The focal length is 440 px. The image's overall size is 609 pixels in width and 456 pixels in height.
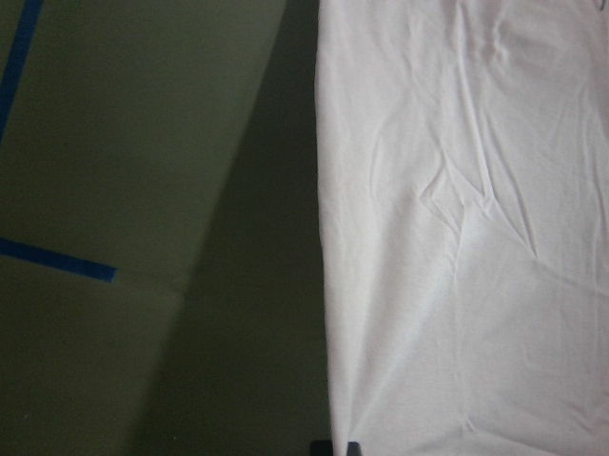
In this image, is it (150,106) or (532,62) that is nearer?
(150,106)

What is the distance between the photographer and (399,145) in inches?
11.75

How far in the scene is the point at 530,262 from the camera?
0.31m

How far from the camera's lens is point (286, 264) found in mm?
297

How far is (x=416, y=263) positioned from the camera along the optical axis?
0.957ft

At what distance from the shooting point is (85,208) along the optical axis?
0.28 metres

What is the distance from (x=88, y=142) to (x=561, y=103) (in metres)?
0.32

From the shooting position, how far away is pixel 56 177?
0.916 ft

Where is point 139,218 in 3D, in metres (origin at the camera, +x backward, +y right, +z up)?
(-0.286, -0.107, 0.008)

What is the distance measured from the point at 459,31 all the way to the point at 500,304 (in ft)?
0.62

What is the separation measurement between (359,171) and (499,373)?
0.563 feet

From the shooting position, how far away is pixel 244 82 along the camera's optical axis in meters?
0.29

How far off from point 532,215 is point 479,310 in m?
0.08

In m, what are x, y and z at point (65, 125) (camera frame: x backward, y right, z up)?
(-0.279, -0.151, 0.066)

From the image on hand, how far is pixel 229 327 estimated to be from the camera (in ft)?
0.97

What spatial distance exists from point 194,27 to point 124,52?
4.7 centimetres

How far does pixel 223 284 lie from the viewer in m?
0.29

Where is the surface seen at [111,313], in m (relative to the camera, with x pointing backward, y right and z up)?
(-0.286, -0.125, -0.053)
